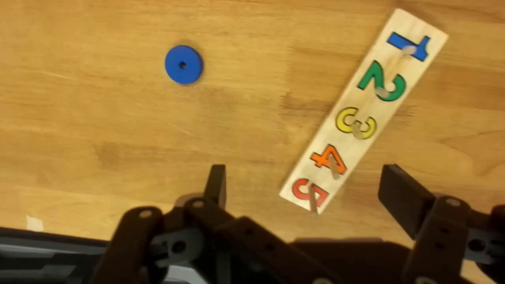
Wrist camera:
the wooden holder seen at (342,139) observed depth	30 cm.
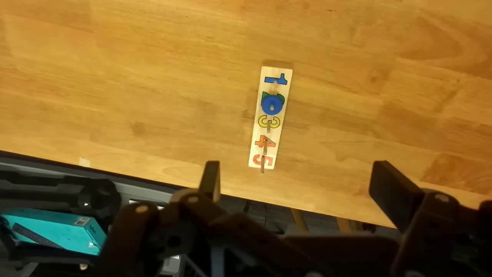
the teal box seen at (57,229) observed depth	101 cm.
